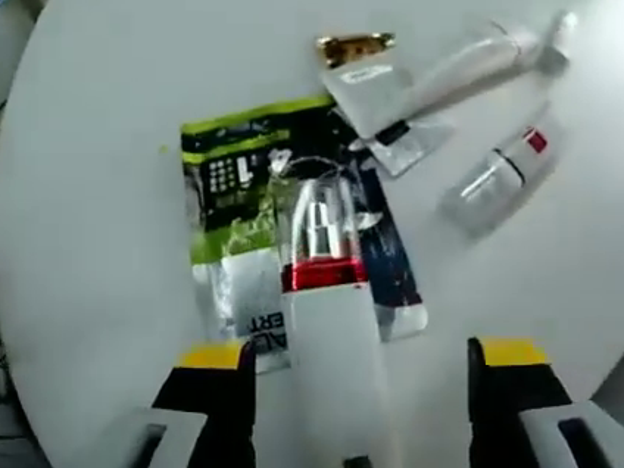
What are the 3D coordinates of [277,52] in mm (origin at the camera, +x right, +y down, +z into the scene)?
(-31, -139, 212)

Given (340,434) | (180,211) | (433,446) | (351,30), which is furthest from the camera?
(351,30)

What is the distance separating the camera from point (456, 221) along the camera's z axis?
0.552 feet

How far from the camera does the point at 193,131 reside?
0.19 metres

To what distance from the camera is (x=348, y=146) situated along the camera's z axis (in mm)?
183

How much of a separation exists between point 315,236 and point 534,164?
0.14m

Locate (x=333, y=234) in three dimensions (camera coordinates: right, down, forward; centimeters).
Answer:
(0.9, 0.0, 13.7)

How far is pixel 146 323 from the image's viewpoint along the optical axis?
0.544 ft

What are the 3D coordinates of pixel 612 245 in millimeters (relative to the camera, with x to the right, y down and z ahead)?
(223, 15, 152)

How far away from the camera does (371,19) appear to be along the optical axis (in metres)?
0.22

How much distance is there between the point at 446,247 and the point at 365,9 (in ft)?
0.72

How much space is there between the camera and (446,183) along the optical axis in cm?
17.5

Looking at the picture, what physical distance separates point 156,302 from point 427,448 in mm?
176

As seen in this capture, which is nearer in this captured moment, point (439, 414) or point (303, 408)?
point (303, 408)

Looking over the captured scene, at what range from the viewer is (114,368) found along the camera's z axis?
15.9 centimetres

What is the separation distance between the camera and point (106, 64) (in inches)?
9.14

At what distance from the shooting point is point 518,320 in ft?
0.49

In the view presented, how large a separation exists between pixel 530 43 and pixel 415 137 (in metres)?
0.15

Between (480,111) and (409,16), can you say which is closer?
(480,111)

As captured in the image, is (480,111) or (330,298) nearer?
(330,298)

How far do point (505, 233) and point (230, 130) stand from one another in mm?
187

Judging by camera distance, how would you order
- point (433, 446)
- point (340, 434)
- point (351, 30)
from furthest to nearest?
1. point (351, 30)
2. point (433, 446)
3. point (340, 434)
